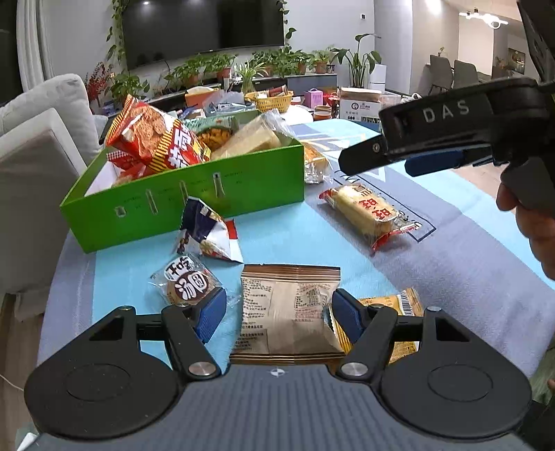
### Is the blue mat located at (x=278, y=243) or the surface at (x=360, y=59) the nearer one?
the blue mat located at (x=278, y=243)

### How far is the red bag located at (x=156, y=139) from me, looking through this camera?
9.4 inches

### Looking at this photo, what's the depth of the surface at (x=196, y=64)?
72.6 inches

